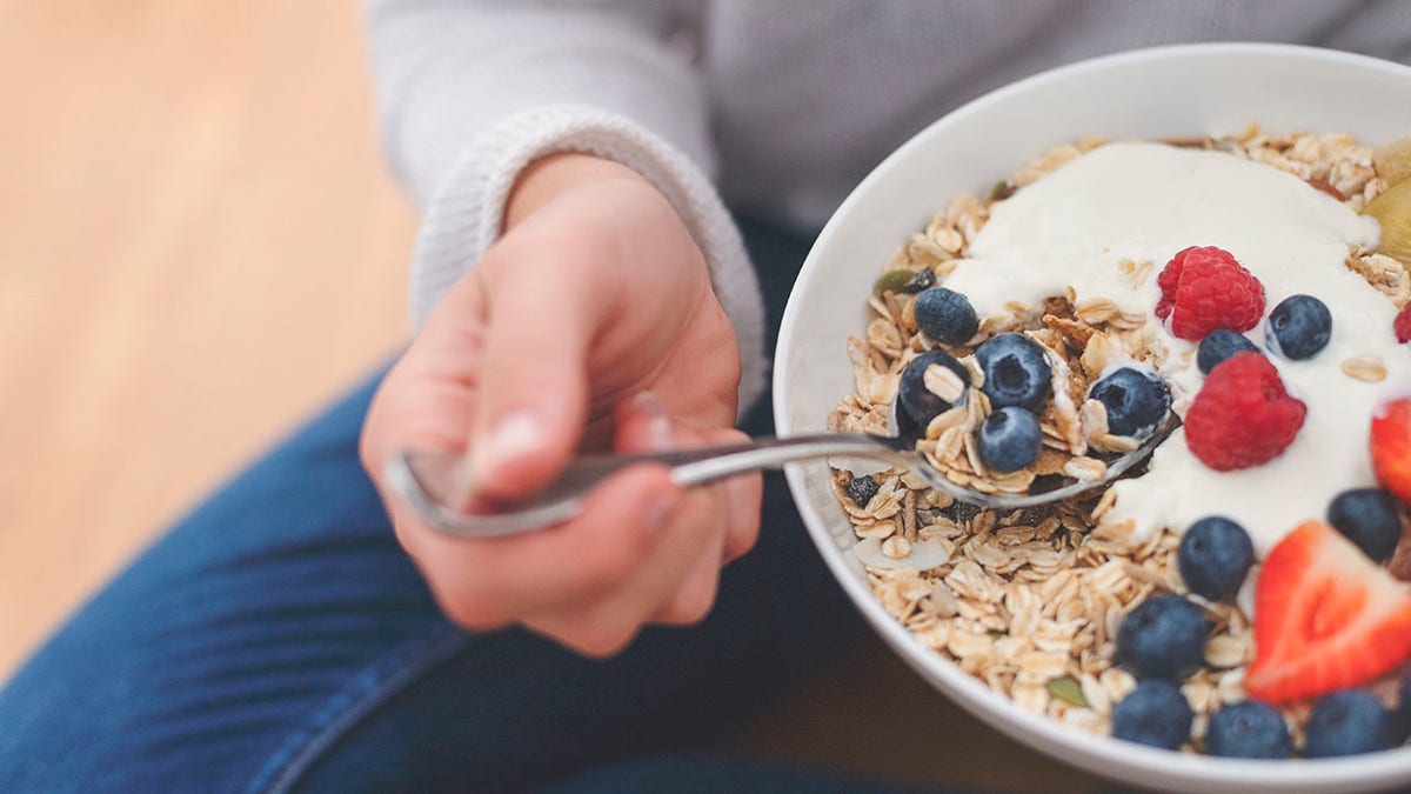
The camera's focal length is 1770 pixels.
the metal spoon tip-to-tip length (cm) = 14.7
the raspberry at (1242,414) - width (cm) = 2.0
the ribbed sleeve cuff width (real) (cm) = 7.8
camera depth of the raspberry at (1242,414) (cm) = 34.3
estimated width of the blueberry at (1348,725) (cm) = 1.6
